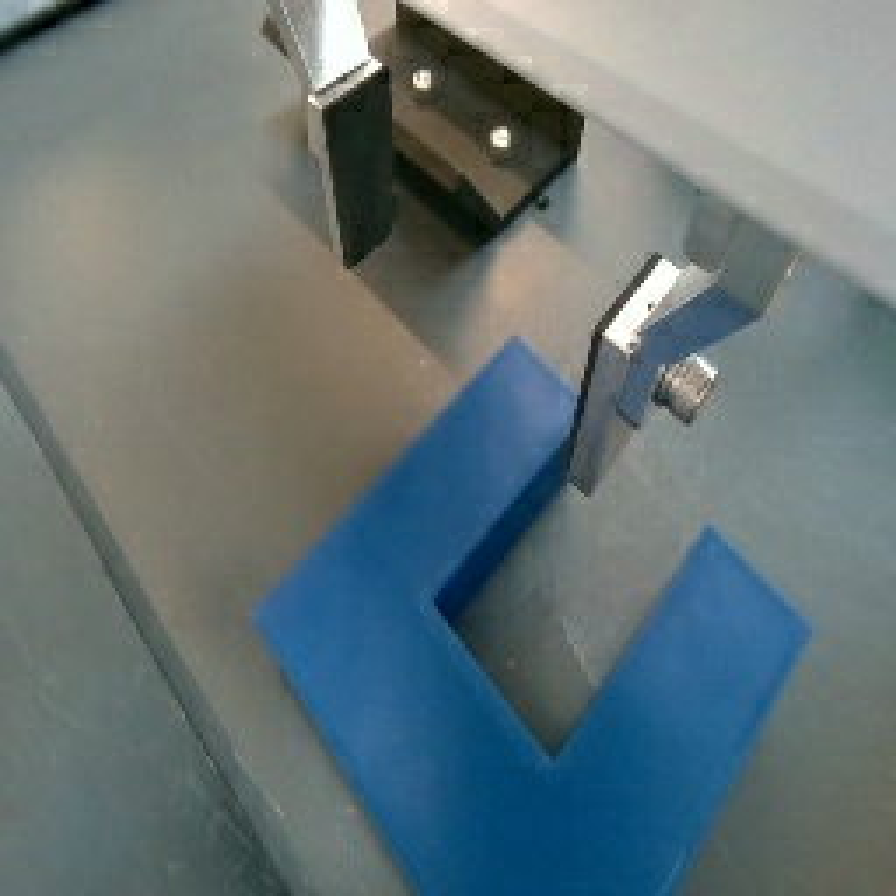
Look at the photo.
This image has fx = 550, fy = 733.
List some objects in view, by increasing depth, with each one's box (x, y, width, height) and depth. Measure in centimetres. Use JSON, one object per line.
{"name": "blue U-shaped block", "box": [256, 343, 552, 553], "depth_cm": 12.1}
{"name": "black metal bracket", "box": [371, 4, 213, 234], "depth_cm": 25.1}

